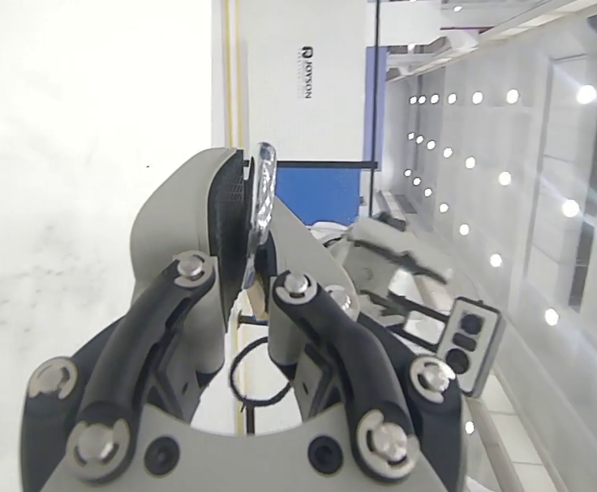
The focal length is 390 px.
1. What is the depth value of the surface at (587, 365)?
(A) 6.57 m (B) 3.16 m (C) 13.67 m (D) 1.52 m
A
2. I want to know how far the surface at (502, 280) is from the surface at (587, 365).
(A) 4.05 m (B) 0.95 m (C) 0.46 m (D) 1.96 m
D
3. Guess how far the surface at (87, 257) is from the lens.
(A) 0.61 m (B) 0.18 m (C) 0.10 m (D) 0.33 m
D
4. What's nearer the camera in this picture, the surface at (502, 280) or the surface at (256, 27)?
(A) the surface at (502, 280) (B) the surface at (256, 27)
B
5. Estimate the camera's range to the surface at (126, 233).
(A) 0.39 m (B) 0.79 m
A
